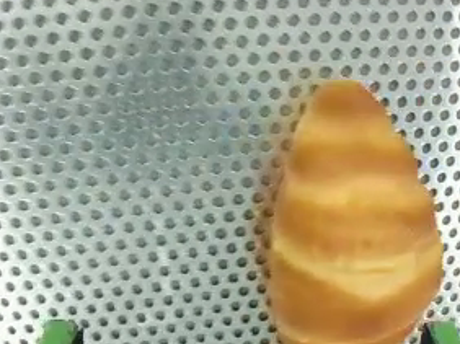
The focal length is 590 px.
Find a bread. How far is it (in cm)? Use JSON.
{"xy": [351, 240], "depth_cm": 20.3}
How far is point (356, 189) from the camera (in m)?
0.204
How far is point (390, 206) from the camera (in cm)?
20.4
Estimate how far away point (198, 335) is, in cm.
25.6
